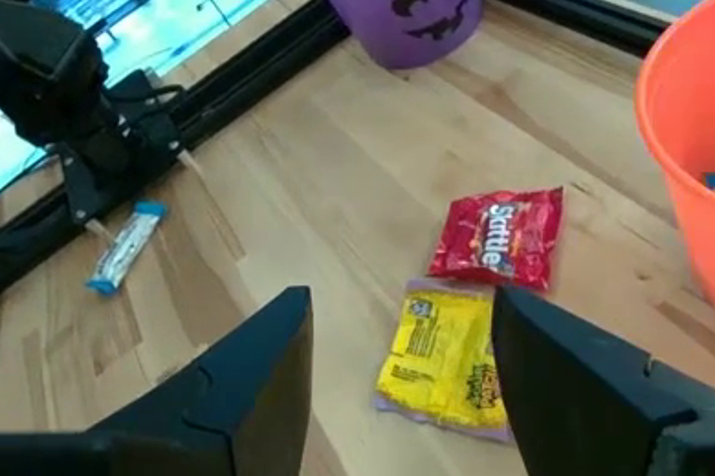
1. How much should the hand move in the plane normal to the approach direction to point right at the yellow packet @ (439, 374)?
Right by 3.5 cm, down by 14.1 cm
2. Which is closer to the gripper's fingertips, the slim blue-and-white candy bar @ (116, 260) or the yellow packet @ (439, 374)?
The yellow packet
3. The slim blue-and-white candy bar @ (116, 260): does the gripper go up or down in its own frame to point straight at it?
Down
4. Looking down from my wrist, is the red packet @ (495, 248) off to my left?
No
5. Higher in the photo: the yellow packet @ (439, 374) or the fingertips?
The fingertips
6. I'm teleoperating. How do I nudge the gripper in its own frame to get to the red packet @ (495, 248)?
Right by 7.3 cm, down by 8.9 cm, forward by 22.5 cm
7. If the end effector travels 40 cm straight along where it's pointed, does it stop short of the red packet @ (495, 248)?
No
